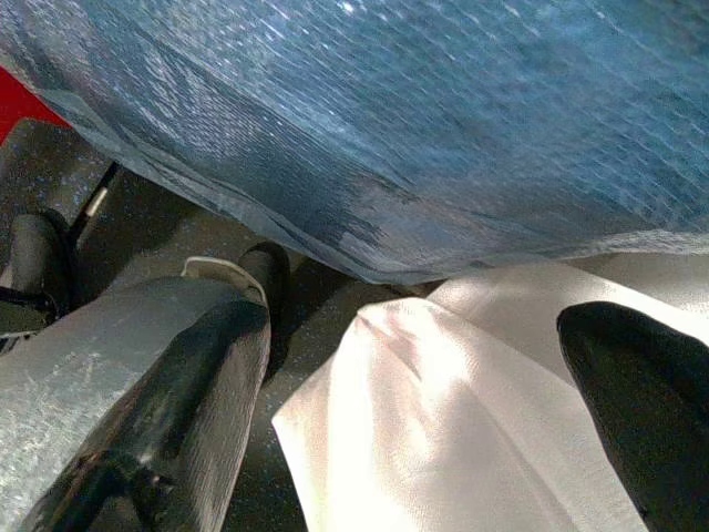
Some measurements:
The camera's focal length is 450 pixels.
Query: Tell me the distance between pixel (390, 44) and pixel (304, 244). Use centimeters. Return JSON.
Result: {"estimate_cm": 21.9}
Query: Tell me the distance between pixel (630, 198) and pixel (280, 347). Use centimeters. Return JSON.
Result: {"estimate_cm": 55.9}
Query: Tell me the distance between pixel (43, 315) and pixel (581, 57). Use centimeters. Return JSON.
Result: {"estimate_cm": 59.5}
Query: Need the camera-distance difference: pixel (280, 347) minus pixel (630, 198). Use centimeters. Return JSON.
Result: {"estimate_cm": 52.0}
